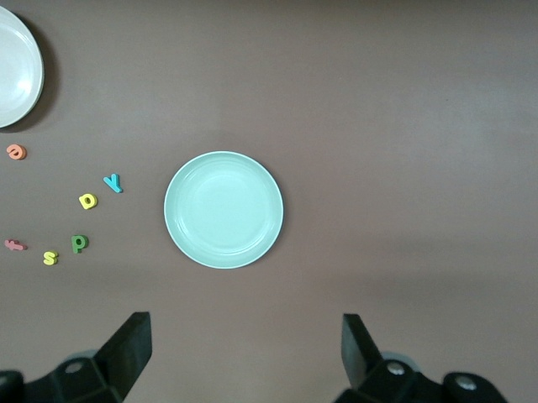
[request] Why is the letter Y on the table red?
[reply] The letter Y is not red; it is blue.
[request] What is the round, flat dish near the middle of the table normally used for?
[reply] It is normally used for serving and eating food.
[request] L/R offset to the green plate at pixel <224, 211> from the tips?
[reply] Left by 0.066m
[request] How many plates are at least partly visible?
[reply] Two plates
